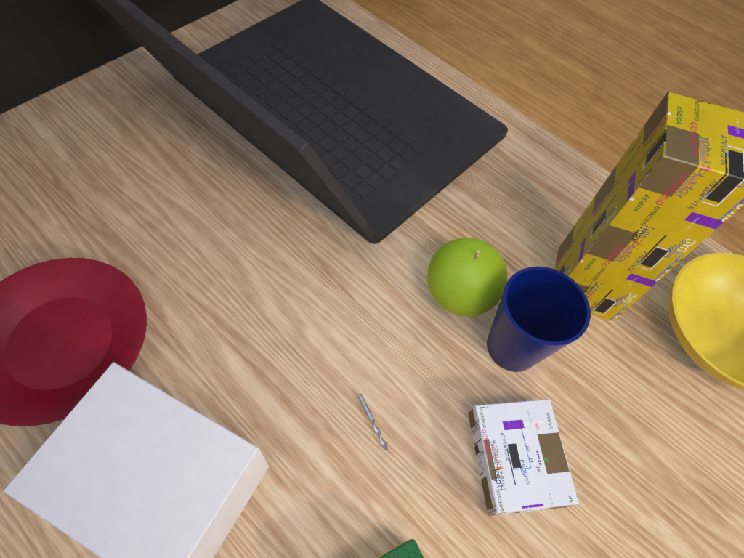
Range to the box at column 657, row 203 in centimetres? Digits only.
38.2

Looking at this photo, is point column 281, row 182 or the plate at column 63, row 336 farther from where the picture was taken?
point column 281, row 182

Please estimate how far point column 379, row 180 lies from the cup at column 538, row 314. Measure in centimetres. Digits only.
22.6

I wonder if point column 8, row 134 is further away from the camera than the cup at column 538, row 314.
Yes.

Camera distance of point column 379, row 180 in centimetres? Digits only.
57.9

whats closer to the camera point column 131, row 525 or point column 5, row 253
point column 131, row 525

depth of point column 510, row 259
Measure in centimetres. Digits only.
55.4

